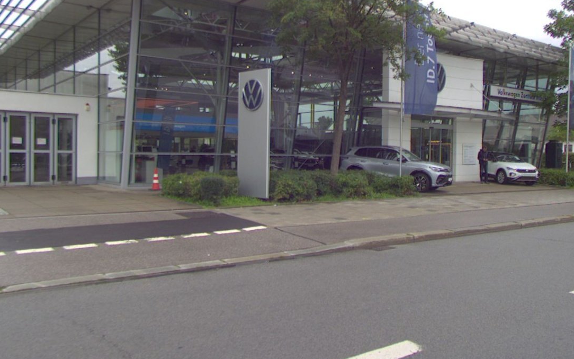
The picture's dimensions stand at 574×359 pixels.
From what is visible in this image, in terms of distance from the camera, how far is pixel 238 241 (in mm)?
9578

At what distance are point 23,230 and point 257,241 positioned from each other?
4.23 m

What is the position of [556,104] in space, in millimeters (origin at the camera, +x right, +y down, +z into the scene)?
(14711, -3941, 28778)

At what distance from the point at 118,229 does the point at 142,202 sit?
404 centimetres

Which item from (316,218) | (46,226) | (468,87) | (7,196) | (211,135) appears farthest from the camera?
(468,87)

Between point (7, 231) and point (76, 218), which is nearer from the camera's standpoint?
point (7, 231)

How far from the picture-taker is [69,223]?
10257 mm

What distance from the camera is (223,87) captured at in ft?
65.7

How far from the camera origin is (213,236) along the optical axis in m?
9.75

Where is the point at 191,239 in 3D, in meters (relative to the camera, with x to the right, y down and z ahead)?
(-1.75, 1.04, 9.59)

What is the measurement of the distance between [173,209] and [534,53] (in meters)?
24.8

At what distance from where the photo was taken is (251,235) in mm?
10085

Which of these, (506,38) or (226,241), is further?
(506,38)

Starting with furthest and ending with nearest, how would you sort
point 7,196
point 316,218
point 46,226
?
1. point 7,196
2. point 316,218
3. point 46,226

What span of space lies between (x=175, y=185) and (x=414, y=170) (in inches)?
378

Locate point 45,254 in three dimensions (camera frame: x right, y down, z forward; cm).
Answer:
(-366, 110, 797)

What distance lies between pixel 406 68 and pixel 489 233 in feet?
24.2

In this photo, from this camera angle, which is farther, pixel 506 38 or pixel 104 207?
pixel 506 38

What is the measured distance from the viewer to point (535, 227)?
12604mm

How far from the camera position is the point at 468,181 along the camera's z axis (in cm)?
2524

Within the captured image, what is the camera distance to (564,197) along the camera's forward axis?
19787mm

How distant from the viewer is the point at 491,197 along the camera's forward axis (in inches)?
740

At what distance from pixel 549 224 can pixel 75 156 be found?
16.3 metres
